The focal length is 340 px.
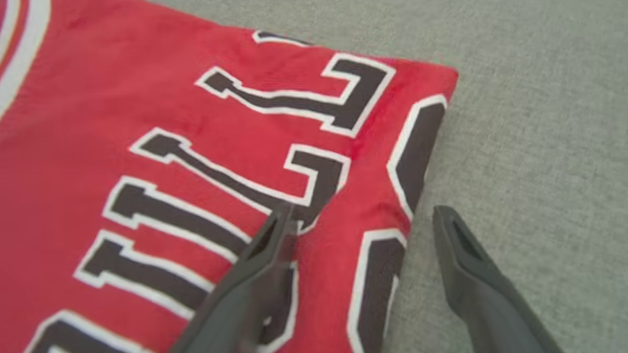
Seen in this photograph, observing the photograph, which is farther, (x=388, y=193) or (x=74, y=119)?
(x=74, y=119)

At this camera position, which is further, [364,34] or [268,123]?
[364,34]

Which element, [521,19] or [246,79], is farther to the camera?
[521,19]

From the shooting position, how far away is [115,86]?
0.119 meters

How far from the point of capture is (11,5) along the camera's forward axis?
0.466 ft

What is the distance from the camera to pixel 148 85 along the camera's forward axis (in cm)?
11.9

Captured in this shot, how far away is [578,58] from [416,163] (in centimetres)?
11.8

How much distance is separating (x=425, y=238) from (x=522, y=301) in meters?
0.040

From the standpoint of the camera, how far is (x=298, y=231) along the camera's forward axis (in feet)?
0.322

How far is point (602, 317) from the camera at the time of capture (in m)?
0.085

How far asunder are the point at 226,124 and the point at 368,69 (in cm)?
5.0

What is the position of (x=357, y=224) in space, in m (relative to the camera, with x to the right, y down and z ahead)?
(0.011, 0.013, 0.089)

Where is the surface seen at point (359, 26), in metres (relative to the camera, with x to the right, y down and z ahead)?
(0.024, -0.080, 0.182)

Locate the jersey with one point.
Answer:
[45,181]

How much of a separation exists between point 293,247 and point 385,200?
0.028 meters

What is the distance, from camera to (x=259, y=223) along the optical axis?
98mm

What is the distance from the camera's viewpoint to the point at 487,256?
8.0cm

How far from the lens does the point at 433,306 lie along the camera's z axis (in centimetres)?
9.4
